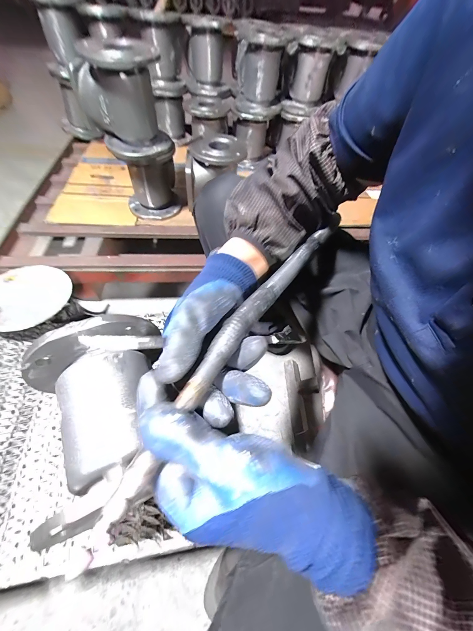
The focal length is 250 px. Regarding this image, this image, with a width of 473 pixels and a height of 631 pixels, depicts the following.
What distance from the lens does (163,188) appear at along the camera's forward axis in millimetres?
810

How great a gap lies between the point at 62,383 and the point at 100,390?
0.163 ft

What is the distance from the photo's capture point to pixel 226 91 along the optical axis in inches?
40.73

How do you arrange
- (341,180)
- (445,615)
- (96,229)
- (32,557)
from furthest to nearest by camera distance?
(96,229), (32,557), (341,180), (445,615)

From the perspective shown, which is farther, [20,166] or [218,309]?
[20,166]

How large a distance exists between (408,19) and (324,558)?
35.3 cm

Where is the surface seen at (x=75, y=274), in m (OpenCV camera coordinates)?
(-0.423, -0.109, 0.658)

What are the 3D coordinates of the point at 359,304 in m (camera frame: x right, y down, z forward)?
(0.168, -0.015, 0.343)

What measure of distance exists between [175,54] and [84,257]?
867 millimetres

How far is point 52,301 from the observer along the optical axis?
0.500 metres

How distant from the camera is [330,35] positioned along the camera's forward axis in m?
0.807

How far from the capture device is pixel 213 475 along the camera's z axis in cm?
13.7

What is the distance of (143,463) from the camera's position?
15.4 centimetres

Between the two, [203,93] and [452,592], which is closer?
[452,592]

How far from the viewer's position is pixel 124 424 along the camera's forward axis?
10.70 inches

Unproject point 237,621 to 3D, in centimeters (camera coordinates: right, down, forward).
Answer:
(0.1, 22.6, 18.6)

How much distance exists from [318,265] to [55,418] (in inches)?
19.28

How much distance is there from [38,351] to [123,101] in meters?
0.679

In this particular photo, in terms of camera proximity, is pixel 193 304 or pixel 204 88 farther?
pixel 204 88

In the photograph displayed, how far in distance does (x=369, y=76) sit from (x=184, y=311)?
0.250 meters

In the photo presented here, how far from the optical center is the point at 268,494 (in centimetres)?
13.7

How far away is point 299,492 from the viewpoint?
14.4cm

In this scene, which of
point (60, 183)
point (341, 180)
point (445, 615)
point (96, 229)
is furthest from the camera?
point (60, 183)
